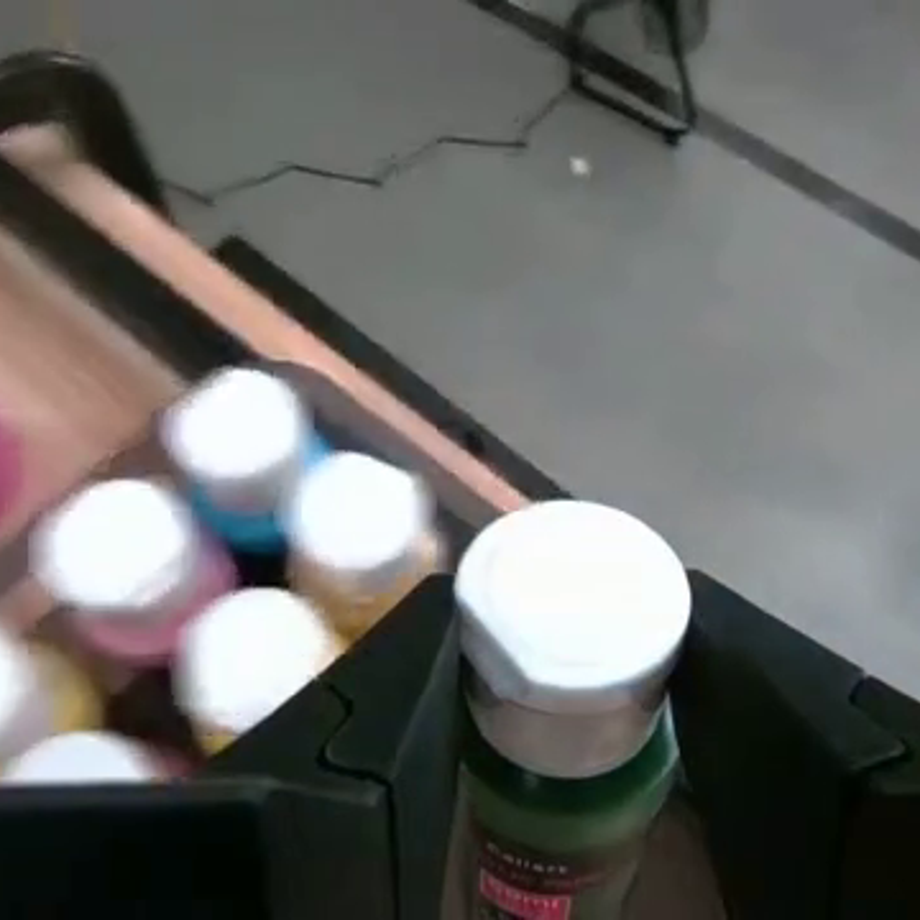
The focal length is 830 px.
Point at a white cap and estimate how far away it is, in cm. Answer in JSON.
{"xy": [259, 642], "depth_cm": 15.3}
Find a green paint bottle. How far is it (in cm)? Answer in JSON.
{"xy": [571, 578], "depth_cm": 9.6}
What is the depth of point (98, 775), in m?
0.14
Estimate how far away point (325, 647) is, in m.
0.15
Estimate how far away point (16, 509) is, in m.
0.27
